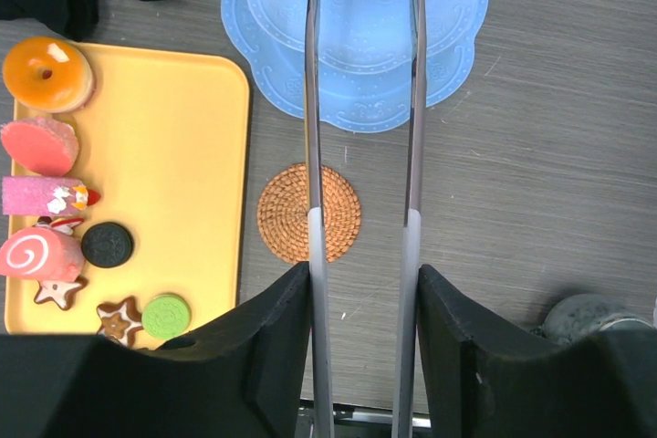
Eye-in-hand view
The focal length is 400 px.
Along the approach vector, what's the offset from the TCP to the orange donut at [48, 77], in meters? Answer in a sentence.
The approach-axis offset between the TCP and the orange donut at [48, 77] is 0.257 m.
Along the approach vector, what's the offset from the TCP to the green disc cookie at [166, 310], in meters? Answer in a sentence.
The approach-axis offset between the TCP and the green disc cookie at [166, 310] is 0.105 m.
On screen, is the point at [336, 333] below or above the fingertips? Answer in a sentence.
The point at [336, 333] appears below the fingertips in the 2D image.
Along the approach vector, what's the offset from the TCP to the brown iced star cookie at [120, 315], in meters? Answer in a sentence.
The approach-axis offset between the TCP and the brown iced star cookie at [120, 315] is 0.099 m.
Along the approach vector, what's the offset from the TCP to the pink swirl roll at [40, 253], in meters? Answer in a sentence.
The approach-axis offset between the TCP and the pink swirl roll at [40, 253] is 0.127 m.
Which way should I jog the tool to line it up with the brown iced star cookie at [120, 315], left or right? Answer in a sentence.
Compared with the jaws, the brown iced star cookie at [120, 315] is off to the left.
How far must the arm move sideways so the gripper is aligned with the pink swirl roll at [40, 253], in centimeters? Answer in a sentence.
The left-right offset of the pink swirl roll at [40, 253] with respect to the end effector is 29.8 cm left.
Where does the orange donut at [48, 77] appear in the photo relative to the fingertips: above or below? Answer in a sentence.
The orange donut at [48, 77] appears above the fingertips in the photo.
